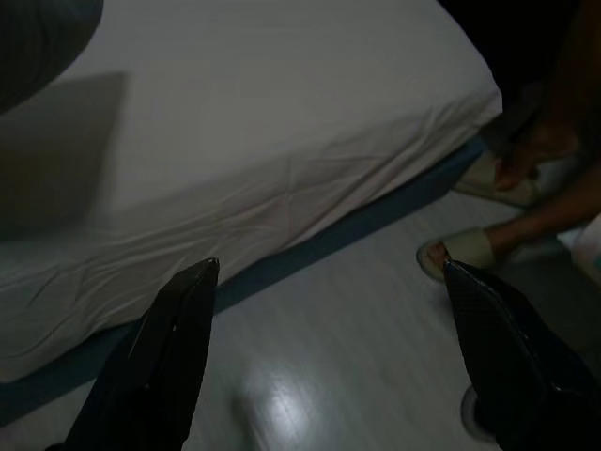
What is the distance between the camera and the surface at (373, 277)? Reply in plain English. Roughly 0.852 metres.
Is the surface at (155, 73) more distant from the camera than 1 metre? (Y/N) N.
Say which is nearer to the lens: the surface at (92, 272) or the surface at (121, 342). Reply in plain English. It's the surface at (121, 342).
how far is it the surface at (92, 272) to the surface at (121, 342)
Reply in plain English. I'd say 0.373 metres.
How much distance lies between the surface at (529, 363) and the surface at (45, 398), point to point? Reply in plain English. roughly 0.772 metres
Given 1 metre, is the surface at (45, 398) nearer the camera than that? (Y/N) Y.
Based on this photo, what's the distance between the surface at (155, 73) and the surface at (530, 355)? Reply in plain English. About 0.524 metres, straight-line.
